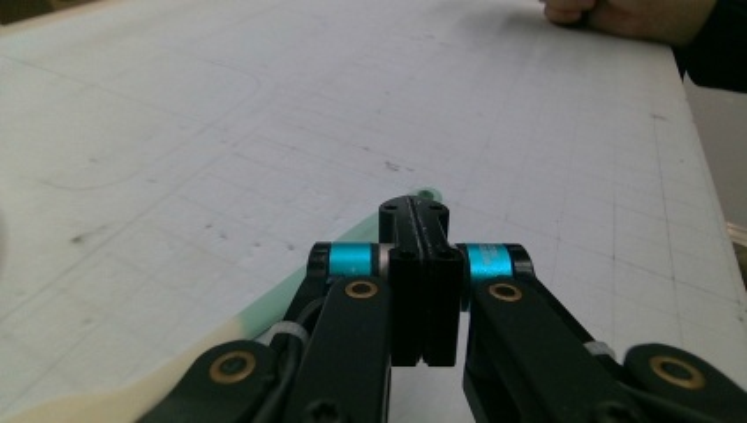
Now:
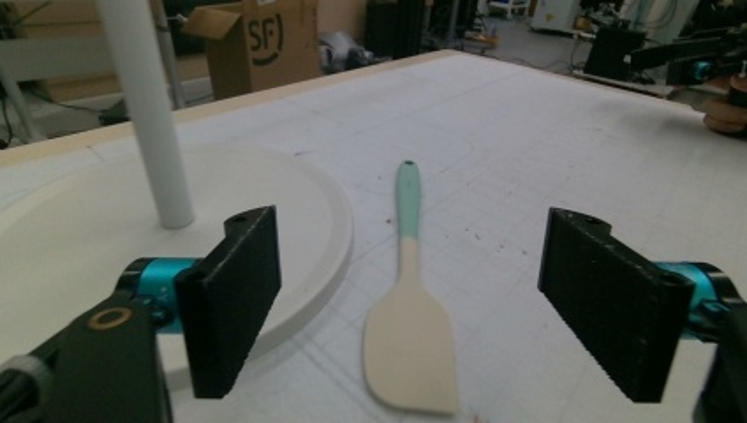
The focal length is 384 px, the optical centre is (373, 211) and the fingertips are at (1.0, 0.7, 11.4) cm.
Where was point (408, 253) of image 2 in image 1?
[91, 298]
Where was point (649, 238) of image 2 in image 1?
[469, 183]
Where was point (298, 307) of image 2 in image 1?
out of view
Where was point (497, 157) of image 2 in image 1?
[290, 97]
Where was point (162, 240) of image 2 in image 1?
out of view
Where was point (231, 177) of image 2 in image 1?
out of view
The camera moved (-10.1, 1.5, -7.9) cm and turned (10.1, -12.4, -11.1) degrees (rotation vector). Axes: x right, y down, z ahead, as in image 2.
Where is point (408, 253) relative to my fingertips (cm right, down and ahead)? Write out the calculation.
Same point in image 1: (91, 298)
Lens distortion: small
With the camera's turn undone = (91, 298) rotated by (-10.1, 12.4, 11.1) degrees = (178, 312)
Disparity in x = 178 - 408 = -230 px
Pixels from centre = 178 - 373 = -195 px
Depth = (focal length * move right - pixels from centre * move ahead) / disparity = (384 * (-10.1) - (-195) * (-7.9)) / (-230) = (-3878.4 - 1540.5) / (-230) = -5418.9 / (-230) = 23.6 cm
Right of the camera = (x - centre x) * depth / focal length = (408 - 373) * 23.6 / 384 = 2.2 cm
Down from the camera = (y - centre y) * depth / focal length = (253 - 211) * 23.6 / 384 = 2.6 cm
From the fingertips = (right, down, depth) - fingertips = (2.2, 2.6, 23.6) - (1.0, 0.7, 11.4) = (1.2, 1.9, 12.2) cm
Between the fingers? no
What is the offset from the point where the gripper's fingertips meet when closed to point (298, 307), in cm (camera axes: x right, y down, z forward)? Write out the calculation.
Same point in image 1: out of view, so can't triangulate
Depth by eye ≈ 18.0 cm
Right of the camera = (x - centre x) * depth / focal length = (298 - 373) * 18.0 / 384 = -3.5 cm
Down from the camera = (y - centre y) * depth / focal length = (307 - 211) * 18.0 / 384 = 4.5 cm
From the fingertips = (right, down, depth) - fingertips = (-3.5, 4.5, 18.0) - (1.0, 0.7, 11.4) = (-4.5, 3.8, 6.6) cm
Between the fingers? no
